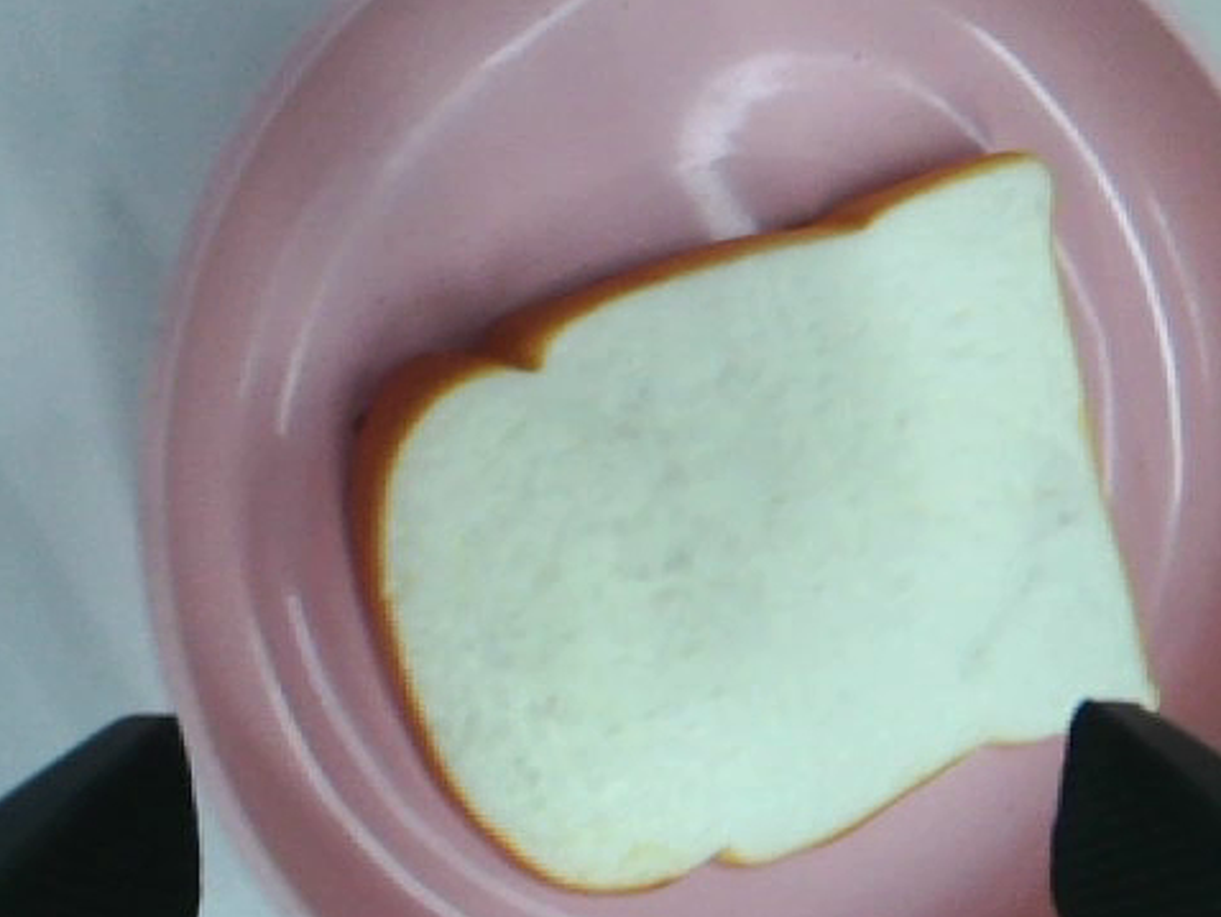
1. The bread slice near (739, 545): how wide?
about 126 mm
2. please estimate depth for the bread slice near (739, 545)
about 201 mm
